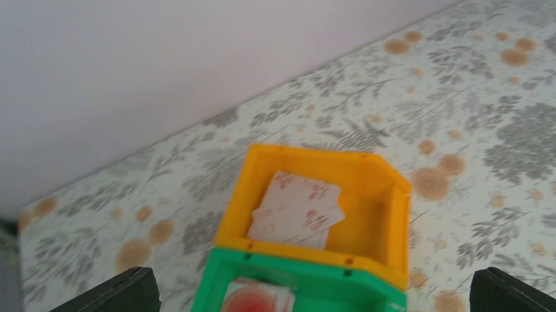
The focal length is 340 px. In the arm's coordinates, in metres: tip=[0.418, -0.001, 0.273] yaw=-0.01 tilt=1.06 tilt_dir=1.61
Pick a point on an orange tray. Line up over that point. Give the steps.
Orange tray: pixel (367, 238)
Where the gripper would land: below the image
Offset right in the image ≈ 0.036 m
Offset up in the image ≈ 0.124 m
Image right, in the arm's axes = (cos(yaw), sin(yaw)) = (cos(-0.01), sin(-0.01)) = (1.000, -0.010)
Image up, in the arm's axes = (-sin(yaw), cos(yaw)) = (0.010, 1.000)
Move = offset right × image right + offset up × image up = 0.036 × (1.000, -0.010) + 0.124 × (0.010, 1.000) = (0.037, 0.124) m
Target = tip + move = (0.418, -0.001) + (0.037, 0.124) = (0.455, 0.123) m
Distance to move = √(0.037² + 0.124²) = 0.129 m
Already lined up (within 0.02 m)? 0.129 ≥ 0.02, so no
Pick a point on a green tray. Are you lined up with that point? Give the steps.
Green tray: pixel (349, 307)
Where the gripper would land: below the image
Offset right in the image ≈ 0.010 m
Offset up in the image ≈ 0.051 m
Image right, in the arm's axes = (cos(yaw), sin(yaw)) = (cos(-0.01), sin(-0.01)) = (1.000, -0.010)
Image up, in the arm's axes = (-sin(yaw), cos(yaw)) = (0.010, 1.000)
Move = offset right × image right + offset up × image up = 0.010 × (1.000, -0.010) + 0.051 × (0.010, 1.000) = (0.011, 0.051) m
Target = tip + move = (0.418, -0.001) + (0.011, 0.051) = (0.429, 0.050) m
Distance to move = √(0.011² + 0.051²) = 0.052 m
Lined up (within 0.02 m)? 0.052 ≥ 0.02, so no
